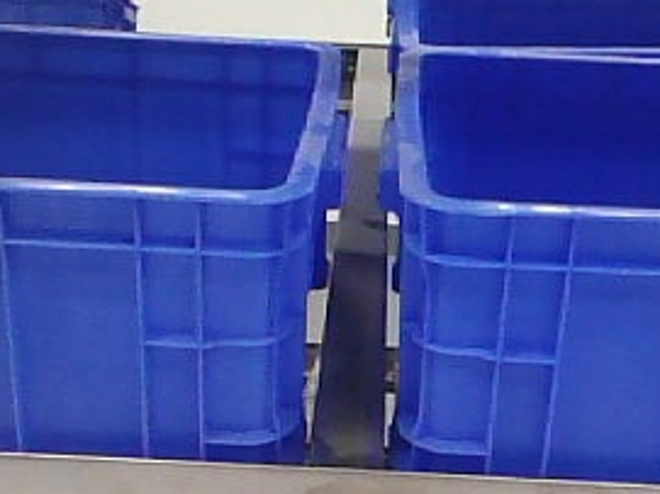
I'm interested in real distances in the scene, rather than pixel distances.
How far would I have to move to get from the spot at pixel (471, 422) to the spot at pixel (181, 266) in a straight line? Roughly is fine.
Answer: I'd say 16 centimeters.
How far would I have to move to get from the spot at pixel (317, 480) to the spot at pixel (157, 417) in a straight line? Roughly is fine.
Answer: I'd say 9 centimeters.
How far would I have to move to get from the spot at pixel (549, 156) to the spot at pixel (271, 317) in a straight line? Roughly is fine.
Answer: I'd say 34 centimeters.
From where the camera sits, does the spot at pixel (271, 317) lie nearer than the spot at pixel (320, 305)? Yes or no?
Answer: yes
